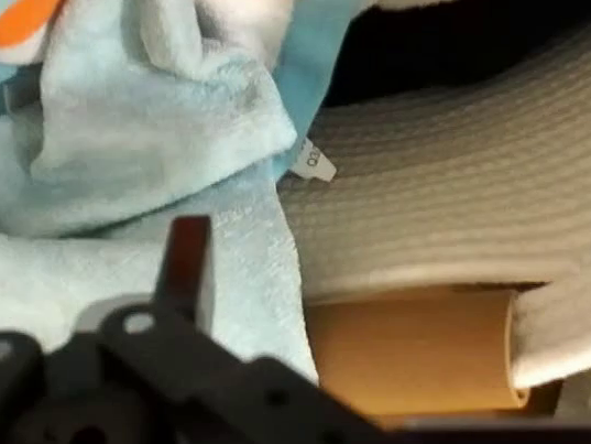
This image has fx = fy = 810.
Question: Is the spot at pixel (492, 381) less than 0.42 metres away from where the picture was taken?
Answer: yes

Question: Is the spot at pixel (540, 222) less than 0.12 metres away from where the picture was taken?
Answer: no

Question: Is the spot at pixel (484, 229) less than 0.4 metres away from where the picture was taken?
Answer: yes

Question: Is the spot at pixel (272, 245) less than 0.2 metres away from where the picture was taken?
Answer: no

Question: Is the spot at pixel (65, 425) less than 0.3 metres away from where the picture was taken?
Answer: yes

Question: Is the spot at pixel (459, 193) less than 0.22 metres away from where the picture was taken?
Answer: no

